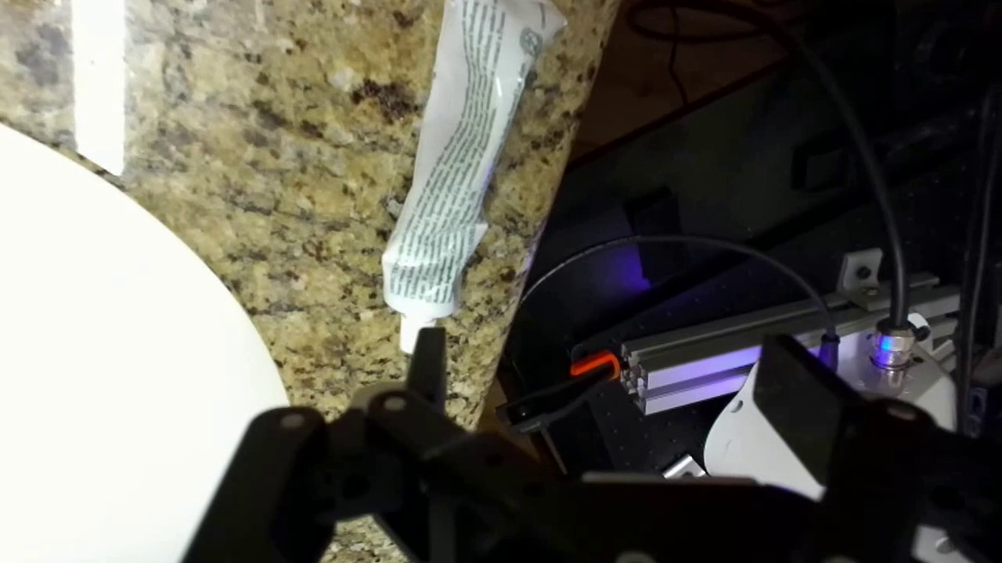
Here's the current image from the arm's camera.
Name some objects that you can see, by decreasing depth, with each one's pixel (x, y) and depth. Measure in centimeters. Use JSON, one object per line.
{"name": "white round plate", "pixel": [131, 378], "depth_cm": 26.5}
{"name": "white toothpaste tube", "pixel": [487, 50], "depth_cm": 19.9}

